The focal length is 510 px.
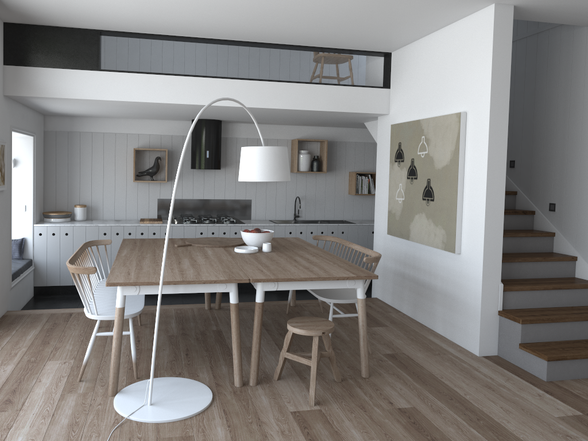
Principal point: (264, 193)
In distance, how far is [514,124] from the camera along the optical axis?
5519 millimetres

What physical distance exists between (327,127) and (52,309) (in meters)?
4.50

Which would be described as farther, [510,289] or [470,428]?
[510,289]

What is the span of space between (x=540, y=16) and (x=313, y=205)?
4037 mm

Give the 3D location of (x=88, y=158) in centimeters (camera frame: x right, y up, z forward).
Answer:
(-239, 48, 690)

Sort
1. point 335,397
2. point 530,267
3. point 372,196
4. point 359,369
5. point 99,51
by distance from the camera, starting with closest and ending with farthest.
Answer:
point 335,397, point 359,369, point 530,267, point 99,51, point 372,196

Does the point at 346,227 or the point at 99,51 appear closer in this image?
the point at 99,51

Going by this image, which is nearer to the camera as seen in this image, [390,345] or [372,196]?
[390,345]

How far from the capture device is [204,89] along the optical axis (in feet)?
17.4

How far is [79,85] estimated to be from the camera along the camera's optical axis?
504 cm

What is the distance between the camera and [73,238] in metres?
6.89

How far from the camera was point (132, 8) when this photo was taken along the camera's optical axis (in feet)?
14.3

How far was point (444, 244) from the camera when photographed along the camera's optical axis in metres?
4.55

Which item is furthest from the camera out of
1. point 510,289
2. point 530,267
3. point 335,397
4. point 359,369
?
point 530,267

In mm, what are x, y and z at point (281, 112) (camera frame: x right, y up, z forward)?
(193, 933, 5880)

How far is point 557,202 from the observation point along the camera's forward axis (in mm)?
4910

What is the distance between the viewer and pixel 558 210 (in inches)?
193

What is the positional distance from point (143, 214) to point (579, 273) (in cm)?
521

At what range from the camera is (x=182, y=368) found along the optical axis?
12.4 ft

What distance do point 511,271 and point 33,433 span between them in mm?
3929

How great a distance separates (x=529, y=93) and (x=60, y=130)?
572 cm

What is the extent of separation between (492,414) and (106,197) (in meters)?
5.41

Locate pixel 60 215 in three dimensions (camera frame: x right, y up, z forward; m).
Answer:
(-2.63, -0.29, 6.52)
